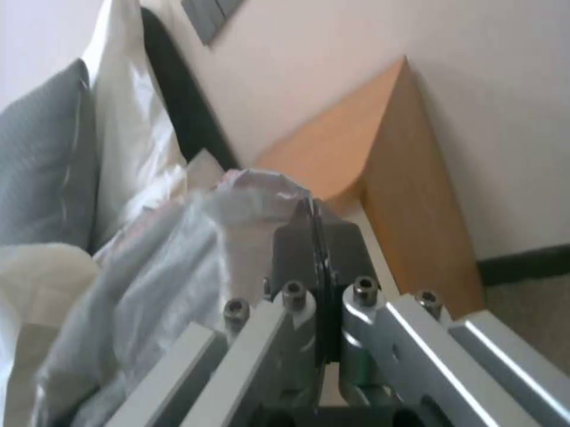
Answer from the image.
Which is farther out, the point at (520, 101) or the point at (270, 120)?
the point at (270, 120)

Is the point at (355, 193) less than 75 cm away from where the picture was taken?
yes

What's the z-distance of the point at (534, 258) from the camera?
59.0 cm

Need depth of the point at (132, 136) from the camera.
66.8 cm

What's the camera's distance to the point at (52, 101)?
58.3 cm

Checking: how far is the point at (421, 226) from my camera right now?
41.1 cm

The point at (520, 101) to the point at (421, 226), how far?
26.5 cm

